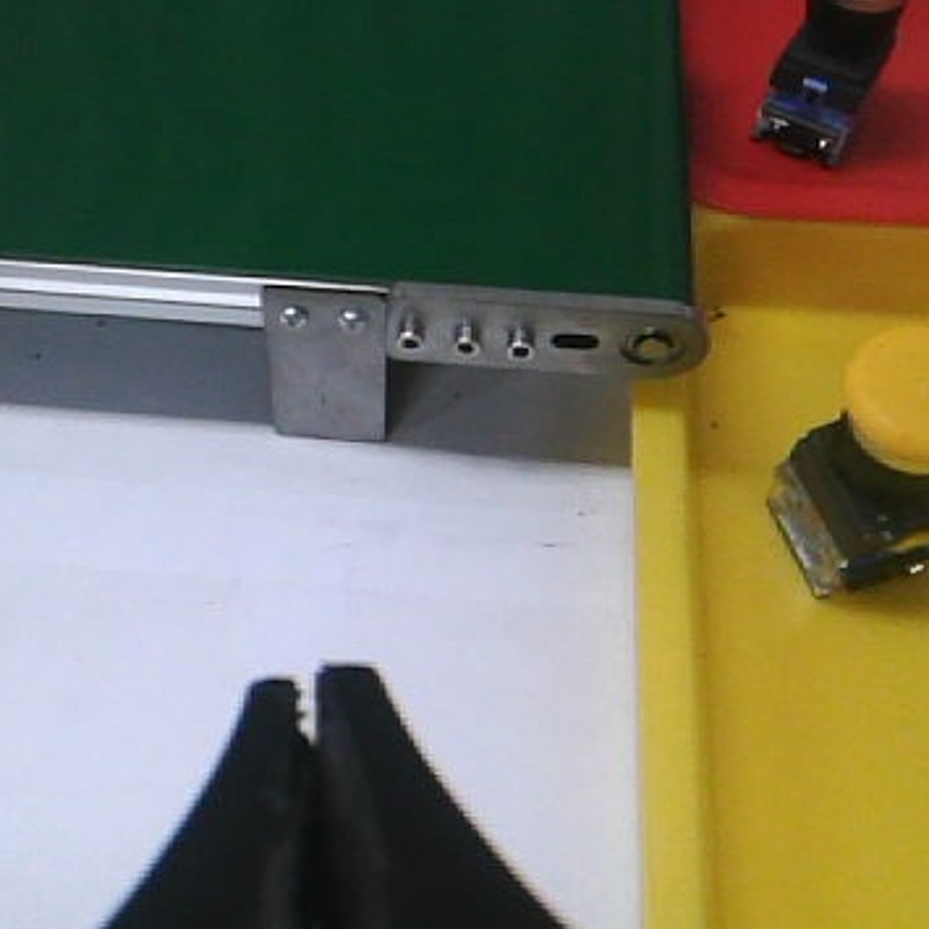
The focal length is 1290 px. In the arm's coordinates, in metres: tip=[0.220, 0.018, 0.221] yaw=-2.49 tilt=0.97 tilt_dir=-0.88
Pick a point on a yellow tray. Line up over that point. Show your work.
Yellow tray: pixel (898, 768)
Spot straight below the gripper: below the image
Offset right in the image ≈ 0.131 m
Offset up in the image ≈ 0.074 m
Image right, in the arm's axes = (cos(yaw), sin(yaw)) = (cos(-2.49), sin(-2.49)) = (-0.795, -0.606)
Image up, in the arm's axes = (-sin(yaw), cos(yaw)) = (0.606, -0.795)
Move = offset right × image right + offset up × image up = 0.131 × (-0.795, -0.606) + 0.074 × (0.606, -0.795) = (-0.059, -0.138) m
Goal = tip + move = (0.220, 0.018) + (-0.059, -0.138) = (0.161, -0.120) m
Distance to move = √((-0.059)² + (-0.138)²) = 0.150 m
Already lined up (within 0.02 m)? 0.150 ≥ 0.02, so no
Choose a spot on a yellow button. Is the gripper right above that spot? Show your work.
Yellow button: pixel (927, 393)
Spot straight below the gripper: below the image
Offset right in the image ≈ 0.131 m
Offset up in the image ≈ 0.134 m
Image right, in the arm's axes = (cos(yaw), sin(yaw)) = (cos(-2.49), sin(-2.49)) = (-0.795, -0.606)
Image up, in the arm's axes = (-sin(yaw), cos(yaw)) = (0.606, -0.795)
Move = offset right × image right + offset up × image up = 0.131 × (-0.795, -0.606) + 0.134 × (0.606, -0.795) = (-0.023, -0.186) m
Goal = tip + move = (0.220, 0.018) + (-0.023, -0.186) = (0.197, -0.168) m
Distance to move = √((-0.023)² + (-0.186)²) = 0.187 m
Lined up (within 0.02 m)? 0.187 ≥ 0.02, so no
